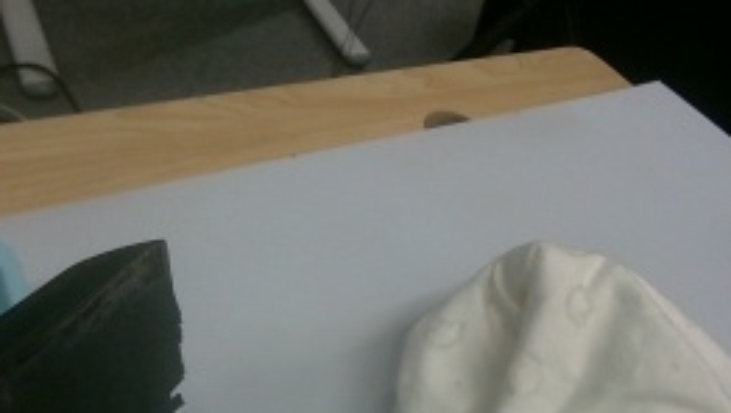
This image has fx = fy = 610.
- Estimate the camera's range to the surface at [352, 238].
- 358 mm
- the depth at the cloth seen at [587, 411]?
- 226 mm
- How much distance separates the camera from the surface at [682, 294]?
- 379 mm
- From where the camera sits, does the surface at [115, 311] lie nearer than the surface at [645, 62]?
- yes
